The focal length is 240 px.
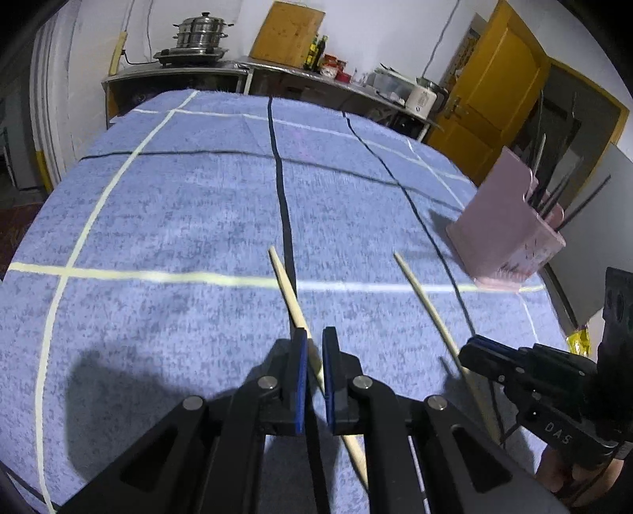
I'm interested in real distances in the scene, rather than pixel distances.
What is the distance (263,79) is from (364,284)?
1.391 meters

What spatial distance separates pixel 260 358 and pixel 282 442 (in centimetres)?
4.6

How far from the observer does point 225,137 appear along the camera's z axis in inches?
9.78

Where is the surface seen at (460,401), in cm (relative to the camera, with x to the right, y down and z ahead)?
(10.9, 9.6, 13.7)

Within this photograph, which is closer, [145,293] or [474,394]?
[145,293]

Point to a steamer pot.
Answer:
(203, 31)

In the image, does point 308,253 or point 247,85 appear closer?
point 308,253

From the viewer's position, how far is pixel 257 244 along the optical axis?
0.167m

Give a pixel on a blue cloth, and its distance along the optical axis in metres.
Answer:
(177, 205), 0.164 metres

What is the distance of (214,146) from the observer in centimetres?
23.0

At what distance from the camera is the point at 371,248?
203 millimetres

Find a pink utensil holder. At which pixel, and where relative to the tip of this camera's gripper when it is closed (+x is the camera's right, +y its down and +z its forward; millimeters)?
[503, 225], offset (201, -83, 66)

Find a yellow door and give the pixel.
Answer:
(498, 90)

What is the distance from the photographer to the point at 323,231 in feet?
0.646

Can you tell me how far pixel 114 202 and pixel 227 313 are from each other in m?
0.139

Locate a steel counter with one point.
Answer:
(221, 70)

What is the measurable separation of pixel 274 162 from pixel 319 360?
0.671ft

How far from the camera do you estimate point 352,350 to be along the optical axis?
14.1 centimetres

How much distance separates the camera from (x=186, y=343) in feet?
0.365

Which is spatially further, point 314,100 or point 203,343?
point 314,100

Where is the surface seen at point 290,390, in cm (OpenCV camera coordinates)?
(-0.8, 4.1, 7.6)

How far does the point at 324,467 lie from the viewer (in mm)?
94
